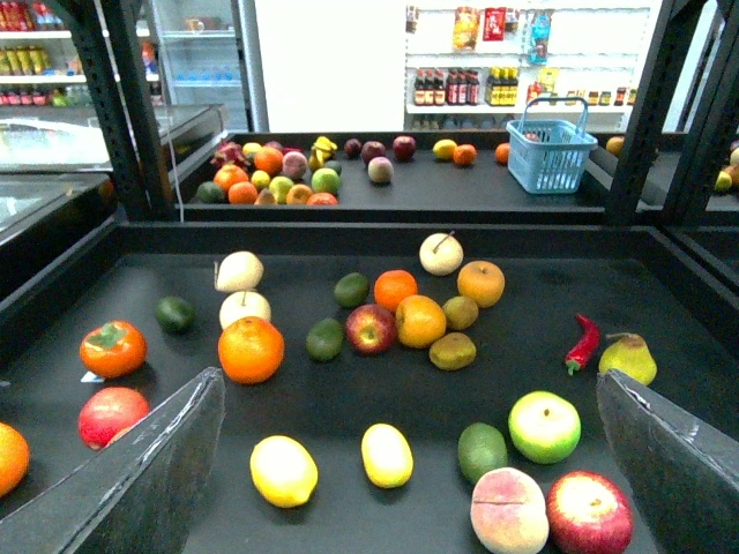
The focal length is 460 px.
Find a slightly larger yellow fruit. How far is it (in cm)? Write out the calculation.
Location: (282, 469)
Endpoints: (256, 444), (309, 498)
Size in pixels = sqrt((309 - 256)^2 + (498 - 444)^2) = 76 px
Physical size: about 8.8 cm
Distance = focal length * physical size / size in pixels = 460 * 8.8 / 76 = 53.3 cm
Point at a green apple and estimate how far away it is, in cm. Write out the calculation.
Location: (544, 425)
Endpoints: (525, 458), (562, 397)
Size in pixels = sqrt((562 - 525)^2 + (458 - 397)^2) = 71 px
Physical size: about 8.6 cm
Distance = focal length * physical size / size in pixels = 460 * 8.6 / 71 = 55.7 cm
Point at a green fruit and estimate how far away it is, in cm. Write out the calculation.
Location: (483, 451)
Endpoints: (457, 463), (502, 437)
Size in pixels = sqrt((502 - 457)^2 + (463 - 437)^2) = 52 px
Physical size: about 6.1 cm
Distance = focal length * physical size / size in pixels = 460 * 6.1 / 52 = 54.0 cm
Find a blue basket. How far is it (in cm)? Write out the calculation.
Location: (551, 155)
Endpoints: (510, 145), (597, 145)
Size in pixels = 597 - 510 = 87 px
Physical size: about 27.2 cm
Distance = focal length * physical size / size in pixels = 460 * 27.2 / 87 = 143.8 cm
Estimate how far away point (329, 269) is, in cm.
96.9
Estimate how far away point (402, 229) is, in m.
1.012
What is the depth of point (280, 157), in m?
1.635
